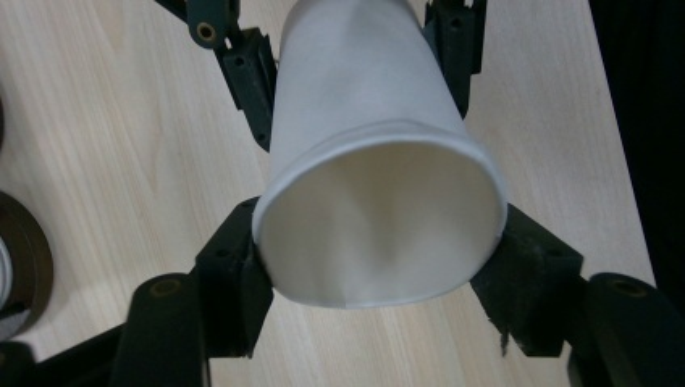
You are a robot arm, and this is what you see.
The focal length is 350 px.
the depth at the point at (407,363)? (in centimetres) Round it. 20 centimetres
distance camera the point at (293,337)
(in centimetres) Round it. 21 centimetres
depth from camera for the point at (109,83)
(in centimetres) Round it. 21 centimetres
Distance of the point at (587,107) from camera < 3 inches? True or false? false
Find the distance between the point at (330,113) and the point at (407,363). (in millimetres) 184 millimetres
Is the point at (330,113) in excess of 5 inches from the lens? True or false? false
